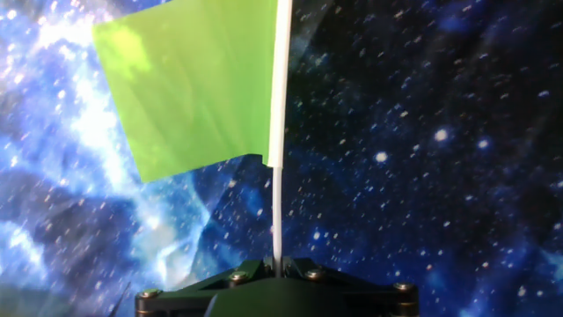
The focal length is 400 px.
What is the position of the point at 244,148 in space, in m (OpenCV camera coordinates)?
(-0.035, -0.006, 0.349)

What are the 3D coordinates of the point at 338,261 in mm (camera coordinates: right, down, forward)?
(49, 98, 363)

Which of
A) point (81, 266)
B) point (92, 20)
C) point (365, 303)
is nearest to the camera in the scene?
point (365, 303)

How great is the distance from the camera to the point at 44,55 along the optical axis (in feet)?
1.106

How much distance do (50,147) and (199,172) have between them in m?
0.131

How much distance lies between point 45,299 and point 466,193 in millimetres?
397

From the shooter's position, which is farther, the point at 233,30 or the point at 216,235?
the point at 216,235

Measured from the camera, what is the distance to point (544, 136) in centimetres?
34.6

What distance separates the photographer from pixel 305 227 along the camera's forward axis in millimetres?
361

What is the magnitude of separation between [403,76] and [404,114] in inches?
1.29

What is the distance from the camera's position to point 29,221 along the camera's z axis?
35.9 cm

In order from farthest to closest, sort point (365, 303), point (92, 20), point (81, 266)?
point (81, 266) > point (92, 20) > point (365, 303)

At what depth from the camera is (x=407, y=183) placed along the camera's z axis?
35.4cm

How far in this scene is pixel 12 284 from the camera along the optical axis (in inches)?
14.47

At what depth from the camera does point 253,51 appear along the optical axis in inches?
13.21

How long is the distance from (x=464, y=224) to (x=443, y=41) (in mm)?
162

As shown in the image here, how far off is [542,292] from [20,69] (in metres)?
0.507

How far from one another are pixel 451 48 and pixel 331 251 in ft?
0.668

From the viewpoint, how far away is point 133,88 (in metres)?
0.341

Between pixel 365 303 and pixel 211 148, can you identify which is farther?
pixel 211 148

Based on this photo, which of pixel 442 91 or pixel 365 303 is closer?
pixel 365 303

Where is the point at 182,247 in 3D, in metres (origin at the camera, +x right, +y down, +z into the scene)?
(-0.093, 0.085, 0.363)

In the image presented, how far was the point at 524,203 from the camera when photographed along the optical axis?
1.168 feet
